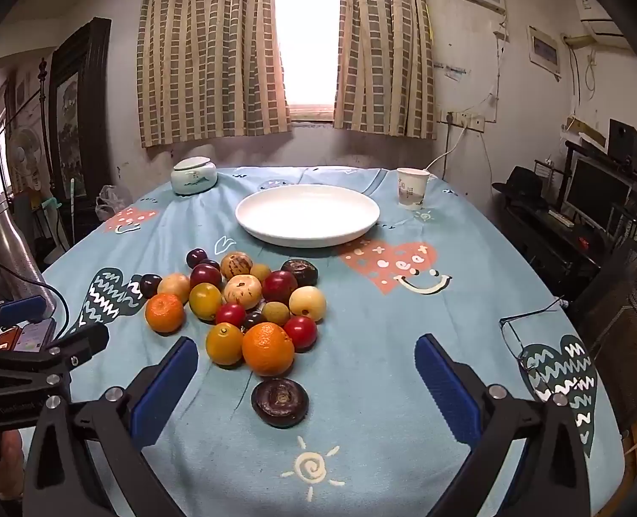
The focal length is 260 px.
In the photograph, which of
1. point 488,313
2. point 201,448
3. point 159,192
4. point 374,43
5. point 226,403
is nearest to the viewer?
point 201,448

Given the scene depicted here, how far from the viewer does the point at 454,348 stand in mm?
227

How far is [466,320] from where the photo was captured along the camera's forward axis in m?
0.258

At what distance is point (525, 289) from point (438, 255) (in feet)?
0.505

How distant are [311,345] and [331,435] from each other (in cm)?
9.5

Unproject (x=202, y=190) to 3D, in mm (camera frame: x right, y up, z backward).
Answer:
(-316, 189, -647)

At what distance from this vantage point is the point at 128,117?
1.110m

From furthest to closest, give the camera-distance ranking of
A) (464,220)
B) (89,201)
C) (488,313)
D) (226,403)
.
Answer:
(89,201) → (464,220) → (488,313) → (226,403)

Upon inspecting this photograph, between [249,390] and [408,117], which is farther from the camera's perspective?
[408,117]

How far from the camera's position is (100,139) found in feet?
3.604

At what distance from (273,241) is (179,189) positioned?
0.435m

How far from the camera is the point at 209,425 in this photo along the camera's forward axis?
16.2 cm

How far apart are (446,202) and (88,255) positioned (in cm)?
78.6

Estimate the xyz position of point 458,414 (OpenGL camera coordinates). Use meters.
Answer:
(0.047, -0.052, -0.066)

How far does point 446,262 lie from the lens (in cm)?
36.0

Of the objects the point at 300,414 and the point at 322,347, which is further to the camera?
the point at 322,347

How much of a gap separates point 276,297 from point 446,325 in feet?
0.623

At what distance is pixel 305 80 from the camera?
1040mm

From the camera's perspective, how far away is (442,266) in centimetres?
35.3

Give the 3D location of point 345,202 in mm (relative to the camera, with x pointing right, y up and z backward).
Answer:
(56, 113, -524)

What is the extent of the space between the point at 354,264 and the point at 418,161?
3.461 ft

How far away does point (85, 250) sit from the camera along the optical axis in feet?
1.241

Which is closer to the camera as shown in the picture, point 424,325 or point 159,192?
point 424,325
